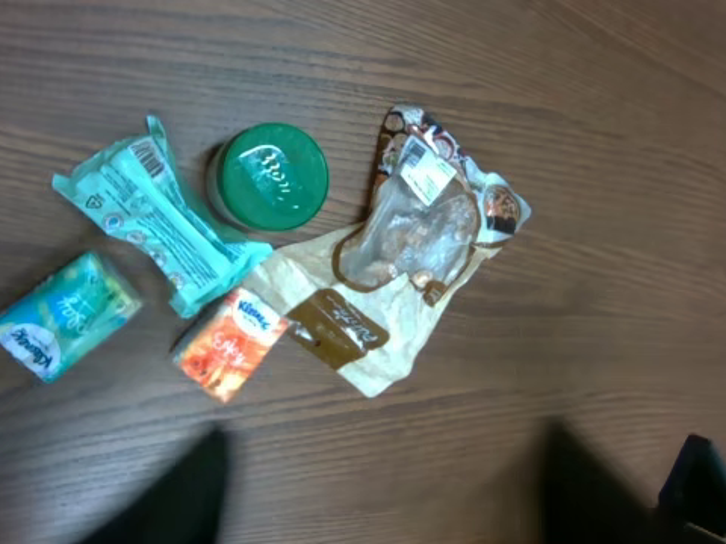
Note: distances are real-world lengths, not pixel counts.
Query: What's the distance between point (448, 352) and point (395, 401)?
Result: 6.8 centimeters.
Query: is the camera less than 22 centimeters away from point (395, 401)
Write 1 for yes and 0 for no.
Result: 0
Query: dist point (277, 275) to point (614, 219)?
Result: 37.7 centimeters.
